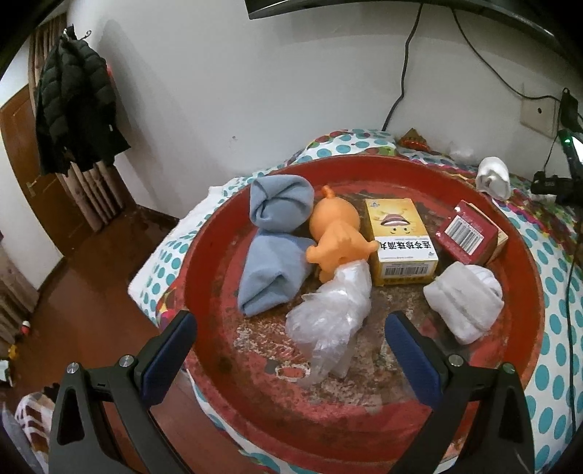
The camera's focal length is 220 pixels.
Prompt: how far past the surface at (472, 223) is the surface at (295, 154), depth-wise
[A] 40.2 centimetres
[B] 71.0 centimetres
Response: [A] 40.2 centimetres

Prompt: Is the surface at (338, 187) further away from the camera than the surface at (159, 126)?
[A] Yes
[B] No
Response: [B] No

Prompt: Taking depth into account, what's the distance between the surface at (369, 117) and the surface at (159, 126)?
[A] 40.8 centimetres
[B] 89.6 centimetres
Response: [B] 89.6 centimetres

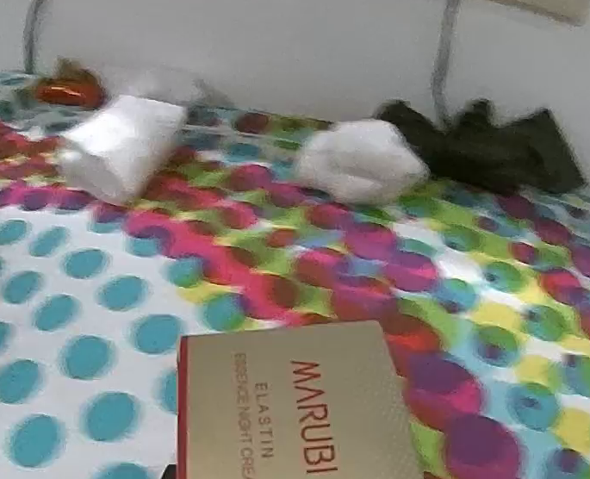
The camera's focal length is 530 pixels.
Prompt: Is the surface at (231, 444) further away from the camera than the surface at (533, 335)?
[A] Yes
[B] No
Response: [B] No

Prompt: Taking depth into account, what's the distance between the surface at (580, 326) and the surface at (231, 444)?
[A] 13.3 centimetres
[B] 21.2 centimetres
Response: [B] 21.2 centimetres

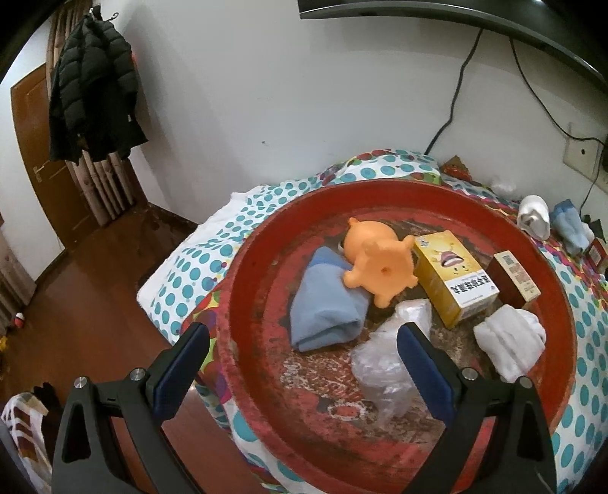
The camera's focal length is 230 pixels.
Prompt: Is the surface at (274, 173) further away from the camera than the surface at (504, 257)?
[A] Yes
[B] No
Response: [A] Yes

Prompt: Taking depth into account, what's the distance between the surface at (438, 227) and the surface at (504, 257)?
[A] 20.4 centimetres
[B] 10.2 centimetres
[C] 82.2 centimetres
[D] 41.0 centimetres
Response: [B] 10.2 centimetres

